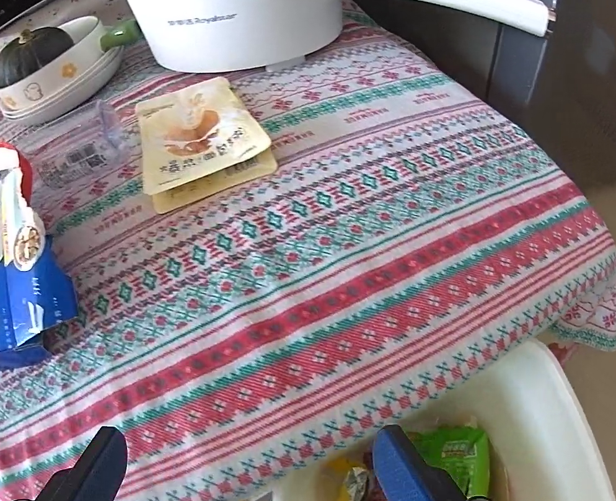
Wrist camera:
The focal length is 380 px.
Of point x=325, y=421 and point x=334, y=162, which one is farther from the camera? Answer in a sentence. The more distant is point x=334, y=162.
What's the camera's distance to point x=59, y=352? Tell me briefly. 202 millimeters from the camera.
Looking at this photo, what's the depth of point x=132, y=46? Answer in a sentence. Point x=132, y=46 sits about 435 millimeters away.
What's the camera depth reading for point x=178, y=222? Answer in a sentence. That's 251 millimeters.
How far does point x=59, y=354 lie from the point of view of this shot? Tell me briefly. Estimated at 201 millimeters.
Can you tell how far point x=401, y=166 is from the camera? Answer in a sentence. It's about 264 millimeters away.
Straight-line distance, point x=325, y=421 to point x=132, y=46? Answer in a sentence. They're about 515 millimeters apart.
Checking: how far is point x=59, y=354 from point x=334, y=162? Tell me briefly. 229 millimeters or so.
